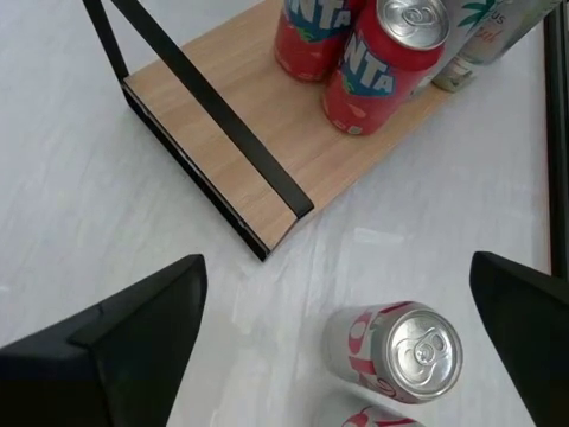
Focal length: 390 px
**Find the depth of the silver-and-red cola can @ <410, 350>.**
Depth: 24.2 cm.

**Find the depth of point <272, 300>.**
Depth: 35.2 cm.

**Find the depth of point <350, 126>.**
Depth: 34.2 cm.

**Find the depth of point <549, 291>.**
Depth: 7.7 cm.

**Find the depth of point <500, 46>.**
Depth: 33.4 cm.

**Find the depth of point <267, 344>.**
Depth: 34.1 cm.

